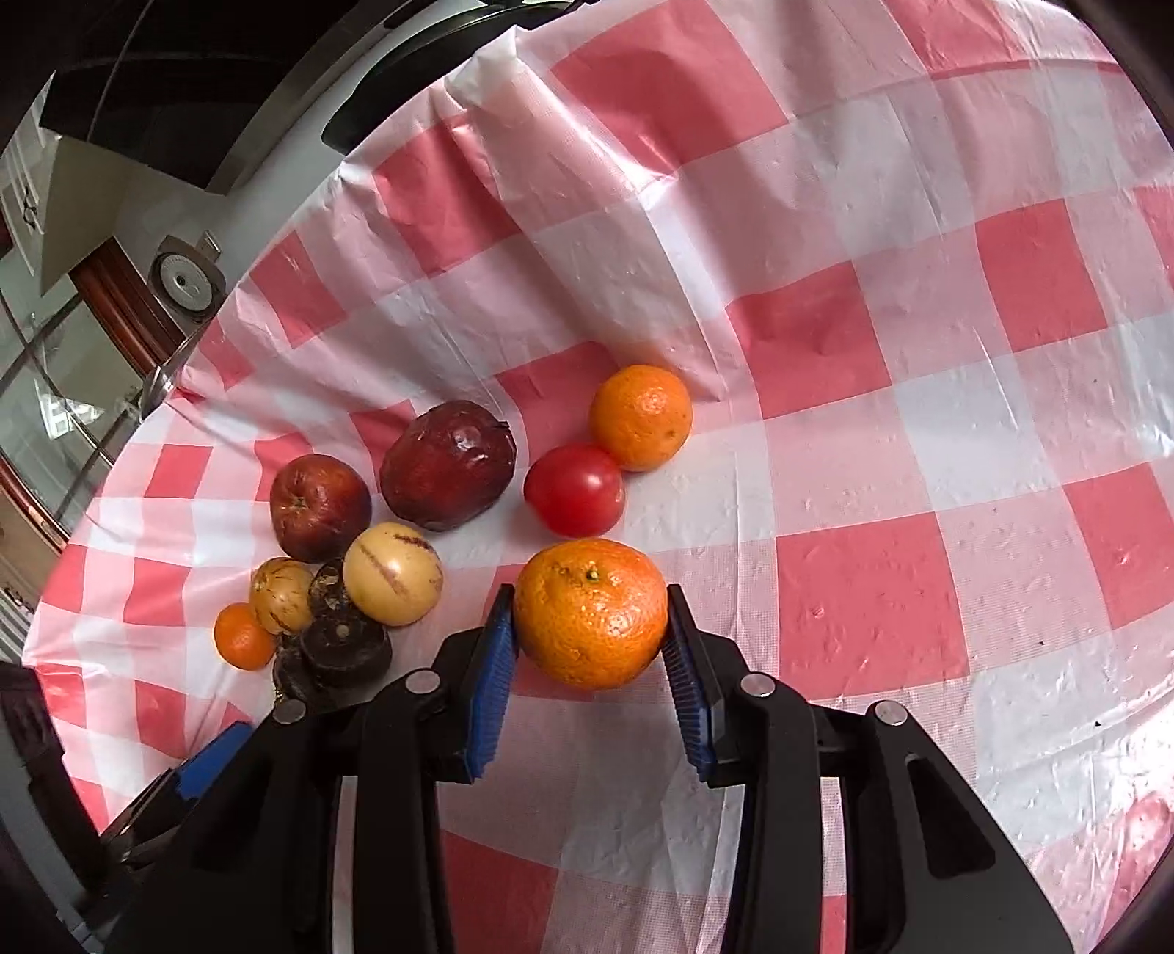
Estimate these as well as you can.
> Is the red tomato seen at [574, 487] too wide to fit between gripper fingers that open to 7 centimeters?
No
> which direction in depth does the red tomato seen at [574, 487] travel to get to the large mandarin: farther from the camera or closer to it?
Closer
